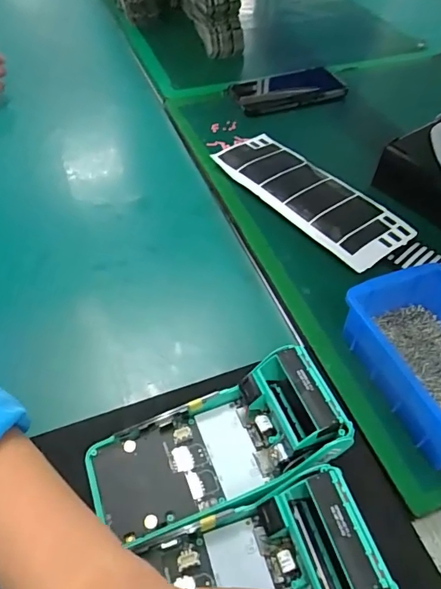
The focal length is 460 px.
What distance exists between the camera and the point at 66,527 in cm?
23.6

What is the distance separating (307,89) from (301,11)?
438 millimetres

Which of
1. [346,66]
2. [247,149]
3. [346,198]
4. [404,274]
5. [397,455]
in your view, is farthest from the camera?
[346,66]

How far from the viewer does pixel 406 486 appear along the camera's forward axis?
12.87 inches

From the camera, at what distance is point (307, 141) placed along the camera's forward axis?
0.69 m

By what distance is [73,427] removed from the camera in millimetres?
353

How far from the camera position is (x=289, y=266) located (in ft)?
1.54

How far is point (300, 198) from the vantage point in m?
0.51

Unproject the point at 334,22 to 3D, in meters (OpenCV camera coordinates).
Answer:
(0.250, -0.596, 0.994)

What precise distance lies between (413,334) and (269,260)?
0.517 ft

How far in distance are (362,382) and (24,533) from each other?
0.27m

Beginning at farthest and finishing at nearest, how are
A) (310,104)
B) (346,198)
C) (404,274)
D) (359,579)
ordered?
(310,104) > (346,198) > (404,274) > (359,579)

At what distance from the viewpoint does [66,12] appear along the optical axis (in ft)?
3.40

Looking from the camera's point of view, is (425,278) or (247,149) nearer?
(425,278)

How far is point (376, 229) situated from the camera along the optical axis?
484 millimetres

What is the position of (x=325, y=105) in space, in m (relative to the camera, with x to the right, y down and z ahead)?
(0.160, -0.287, 0.690)

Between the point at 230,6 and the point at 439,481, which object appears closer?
the point at 439,481

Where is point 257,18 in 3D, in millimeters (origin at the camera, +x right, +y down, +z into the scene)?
(81, -613, 1003)

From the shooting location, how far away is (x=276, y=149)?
22.55 inches

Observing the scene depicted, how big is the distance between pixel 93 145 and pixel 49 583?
2.080 ft

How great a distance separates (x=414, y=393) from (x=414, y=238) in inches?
8.38

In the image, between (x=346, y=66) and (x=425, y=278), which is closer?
(x=425, y=278)
